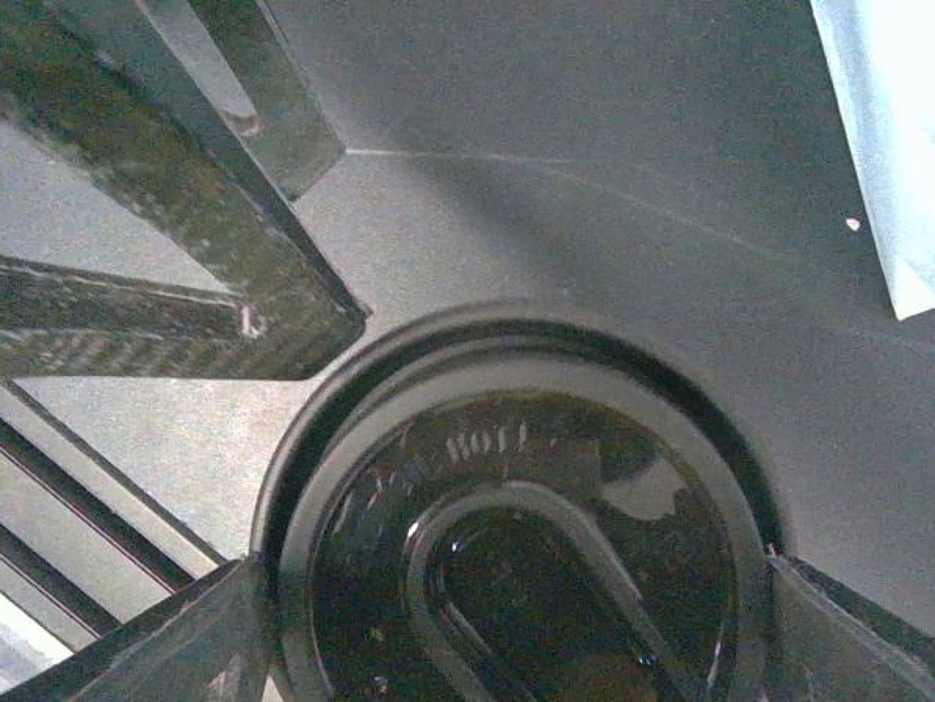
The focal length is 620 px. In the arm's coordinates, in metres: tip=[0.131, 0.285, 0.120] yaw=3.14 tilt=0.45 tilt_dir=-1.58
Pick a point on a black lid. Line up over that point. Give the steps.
Black lid: pixel (470, 453)
Going straight down, the gripper lands at: (512, 591)
Offset right in the picture ≈ -0.006 m
Offset up in the picture ≈ 0.023 m
Picture right, in the arm's axes = (cos(yaw), sin(yaw)) = (cos(3.14), sin(3.14)) = (-1.000, 0.002)
Picture up, in the arm's axes = (-sin(yaw), cos(yaw)) = (-0.002, -1.000)
Move = offset right × picture right + offset up × picture up = -0.006 × (-1.000, 0.002) + 0.023 × (-0.002, -1.000) = (0.006, -0.023) m
Target = tip + move = (0.131, 0.285) + (0.006, -0.023) = (0.137, 0.262) m
Distance to move = √(0.006² + (-0.023)²) = 0.024 m
Lined up before moving (within 0.02 m)? 0.024 ≥ 0.02, so no
